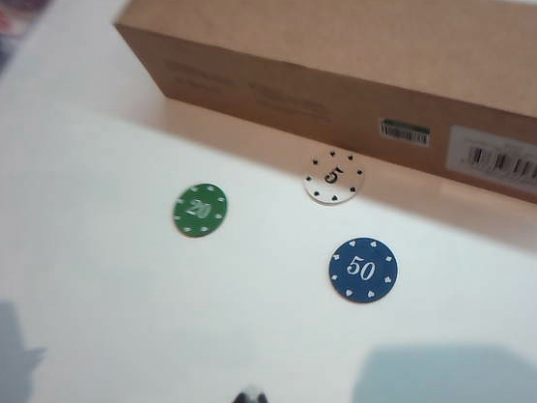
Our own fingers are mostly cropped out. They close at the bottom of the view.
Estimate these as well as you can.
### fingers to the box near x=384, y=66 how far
174 millimetres

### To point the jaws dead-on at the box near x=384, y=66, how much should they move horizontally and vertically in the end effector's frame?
right by 51 millimetres, up by 35 millimetres

